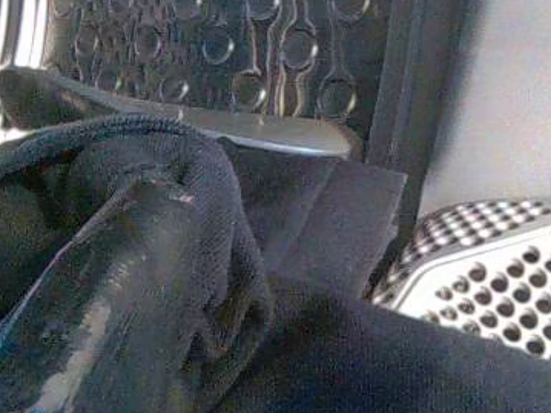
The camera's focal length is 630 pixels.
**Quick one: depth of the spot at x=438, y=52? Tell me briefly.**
From where the picture was taken, the spot at x=438, y=52 is about 22.6 centimetres away.

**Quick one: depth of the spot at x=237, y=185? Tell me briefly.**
From where the picture was taken, the spot at x=237, y=185 is about 11.0 centimetres away.

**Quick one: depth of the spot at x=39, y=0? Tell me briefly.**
From where the picture was taken, the spot at x=39, y=0 is about 47.5 centimetres away.

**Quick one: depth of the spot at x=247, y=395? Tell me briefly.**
From where the picture was taken, the spot at x=247, y=395 is about 11.3 centimetres away.

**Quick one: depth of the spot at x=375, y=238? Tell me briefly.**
From where the picture was taken, the spot at x=375, y=238 is about 16.1 centimetres away.

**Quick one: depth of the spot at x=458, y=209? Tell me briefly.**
From where the picture was taken, the spot at x=458, y=209 is about 18.6 centimetres away.

